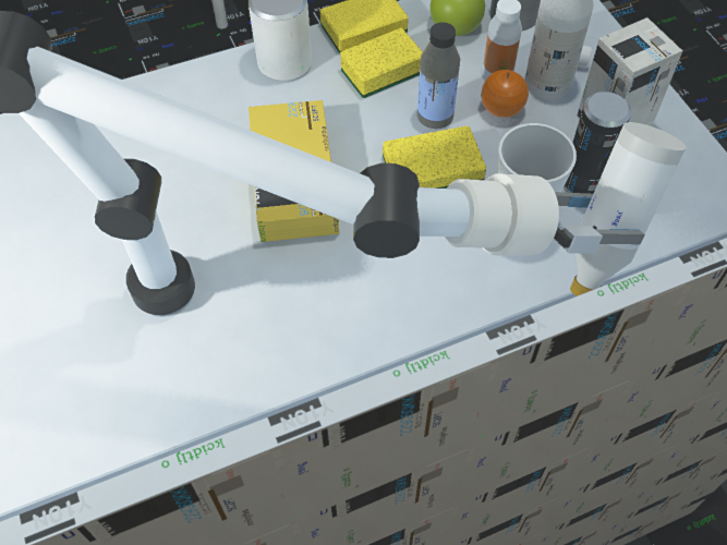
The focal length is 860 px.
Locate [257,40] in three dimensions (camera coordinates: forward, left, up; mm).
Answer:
(1120, 136, 299)

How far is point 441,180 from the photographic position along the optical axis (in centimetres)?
104.5

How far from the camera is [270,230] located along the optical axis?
1005 millimetres

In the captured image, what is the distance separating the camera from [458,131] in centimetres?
107.9

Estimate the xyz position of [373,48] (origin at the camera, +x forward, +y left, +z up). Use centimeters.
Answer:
(115.0, -1.3, 29.8)

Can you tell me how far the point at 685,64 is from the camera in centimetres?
214.5

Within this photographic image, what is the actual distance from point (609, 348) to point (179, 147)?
37.0cm

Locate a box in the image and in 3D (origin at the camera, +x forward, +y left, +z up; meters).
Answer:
(634, 69), at (0.989, -0.313, 0.235)

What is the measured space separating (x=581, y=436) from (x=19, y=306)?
627 mm

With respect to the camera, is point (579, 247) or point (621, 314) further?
point (579, 247)

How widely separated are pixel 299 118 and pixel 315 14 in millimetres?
1267

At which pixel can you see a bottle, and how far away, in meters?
(560,33), 1.051 meters

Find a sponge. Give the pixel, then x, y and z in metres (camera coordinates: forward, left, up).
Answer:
(362, 19), at (1.188, 0.001, 0.348)

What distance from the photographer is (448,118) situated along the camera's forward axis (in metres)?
1.109

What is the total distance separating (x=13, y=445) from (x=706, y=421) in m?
0.753

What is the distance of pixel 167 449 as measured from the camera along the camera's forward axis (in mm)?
884

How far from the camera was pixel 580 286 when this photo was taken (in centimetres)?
87.4

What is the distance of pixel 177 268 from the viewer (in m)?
0.962

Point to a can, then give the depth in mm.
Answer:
(280, 29), 1087 mm
